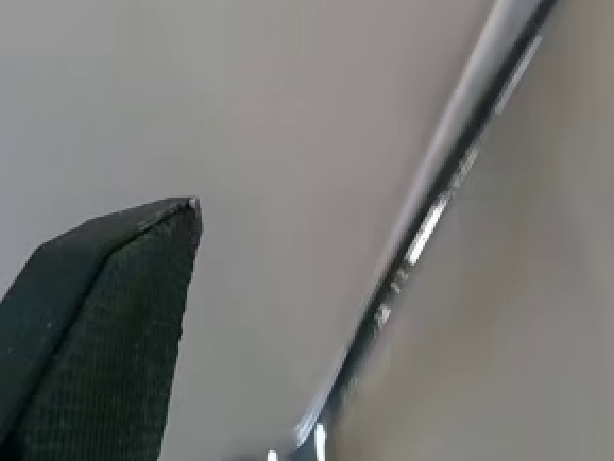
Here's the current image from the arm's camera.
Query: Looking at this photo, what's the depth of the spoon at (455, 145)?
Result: 13.5 centimetres
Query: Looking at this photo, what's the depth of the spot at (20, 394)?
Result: 6.4 centimetres
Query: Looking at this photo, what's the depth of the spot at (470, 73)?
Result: 13.9 centimetres
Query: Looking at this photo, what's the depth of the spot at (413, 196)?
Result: 13.4 centimetres
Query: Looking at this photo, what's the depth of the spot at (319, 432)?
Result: 12.7 centimetres
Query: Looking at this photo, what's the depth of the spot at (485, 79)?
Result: 13.7 centimetres
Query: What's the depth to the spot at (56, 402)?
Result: 6.7 centimetres
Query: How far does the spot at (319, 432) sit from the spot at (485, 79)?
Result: 6.2 centimetres
